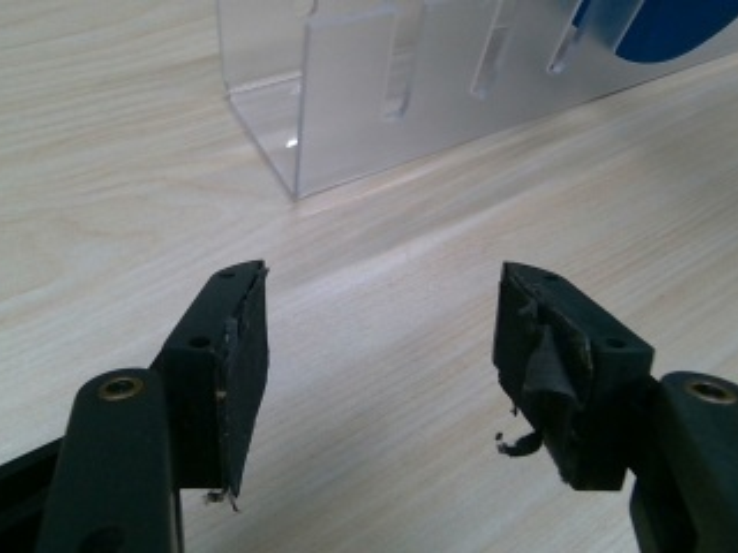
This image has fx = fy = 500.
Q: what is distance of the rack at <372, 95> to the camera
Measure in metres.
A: about 0.158m
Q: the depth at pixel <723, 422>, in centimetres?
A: about 6.3cm
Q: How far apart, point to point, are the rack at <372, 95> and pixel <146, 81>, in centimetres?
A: about 10.8cm
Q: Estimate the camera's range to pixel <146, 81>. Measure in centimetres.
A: about 20.4cm
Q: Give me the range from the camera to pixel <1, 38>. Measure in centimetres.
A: about 20.5cm
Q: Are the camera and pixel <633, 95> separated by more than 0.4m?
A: no
